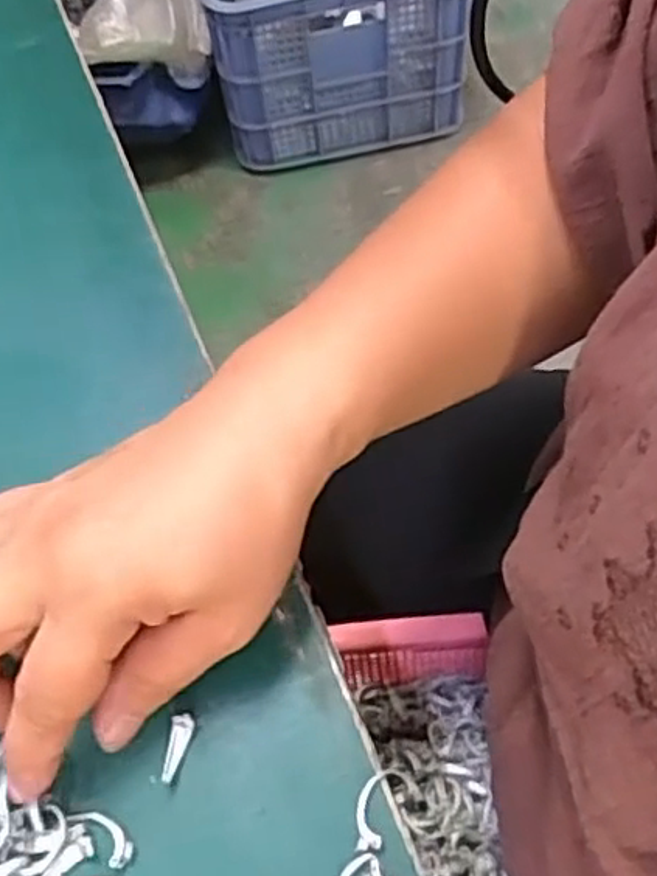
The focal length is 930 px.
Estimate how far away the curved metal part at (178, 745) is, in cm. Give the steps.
Edge pixels: (185, 712), (171, 786)
Actual span: about 2.3 cm
Apparent span = sqrt((185 - 171)^2 + (786 - 712)^2) = 75 px
Depth = focal length * actual span / apparent span = 930 * 2.3 / 75 = 28.5 cm
